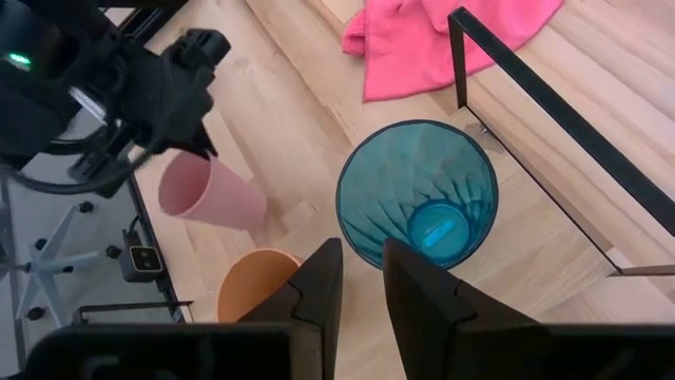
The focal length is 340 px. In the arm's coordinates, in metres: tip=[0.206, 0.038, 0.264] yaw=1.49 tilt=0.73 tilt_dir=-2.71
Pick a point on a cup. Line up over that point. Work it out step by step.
Cup: at (207, 195)
Where the gripper would land: (452, 275)
Offset right in the picture ≈ -0.225 m
Offset up in the picture ≈ 0.077 m
Picture right, in the arm's axes = (cos(yaw), sin(yaw)) = (cos(1.49), sin(1.49)) = (0.081, 0.997)
Picture up, in the arm's axes = (-sin(yaw), cos(yaw)) = (-0.997, 0.081)
Move = offset right × picture right + offset up × picture up = -0.225 × (0.081, 0.997) + 0.077 × (-0.997, 0.081) = (-0.095, -0.218) m
Target = tip + move = (0.206, 0.038) + (-0.095, -0.218) = (0.111, -0.180) m
Length of the move = √((-0.095)² + (-0.218)²) = 0.238 m
Lined up to begin with (within 0.02 m)? 0.238 ≥ 0.02, so no
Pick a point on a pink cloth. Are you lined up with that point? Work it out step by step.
Pink cloth: at (397, 33)
Where the gripper would land: (452, 275)
Offset right in the picture ≈ -0.045 m
Offset up in the picture ≈ 0.309 m
Picture right, in the arm's axes = (cos(yaw), sin(yaw)) = (cos(1.49), sin(1.49)) = (0.081, 0.997)
Picture up, in the arm's axes = (-sin(yaw), cos(yaw)) = (-0.997, 0.081)
Move = offset right × picture right + offset up × picture up = -0.045 × (0.081, 0.997) + 0.309 × (-0.997, 0.081) = (-0.312, -0.020) m
Target = tip + move = (0.206, 0.038) + (-0.312, -0.020) = (-0.106, 0.018) m
Length of the move = √((-0.312)² + (-0.020)²) = 0.313 m
Lined up (within 0.02 m)? 0.313 ≥ 0.02, so no
